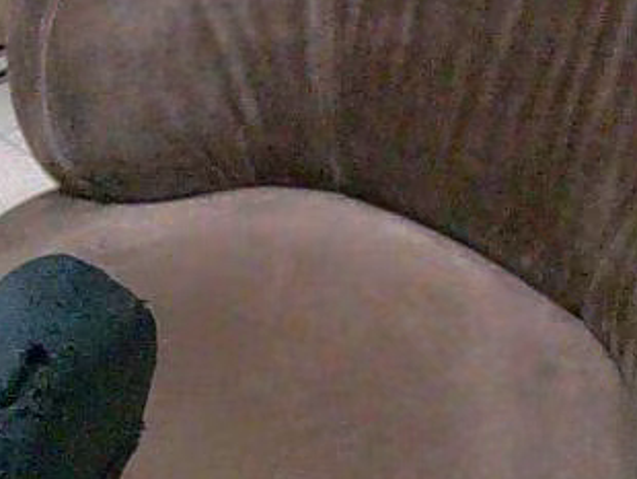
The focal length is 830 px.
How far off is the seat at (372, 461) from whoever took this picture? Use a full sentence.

The z-distance from the camera to the seat at (372, 461) is 55.2 cm.

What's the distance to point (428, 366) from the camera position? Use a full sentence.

From where the picture was taken, point (428, 366) is about 62.8 cm away.

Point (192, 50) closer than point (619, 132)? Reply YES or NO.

NO

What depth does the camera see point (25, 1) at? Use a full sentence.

The camera depth at point (25, 1) is 79.2 cm.

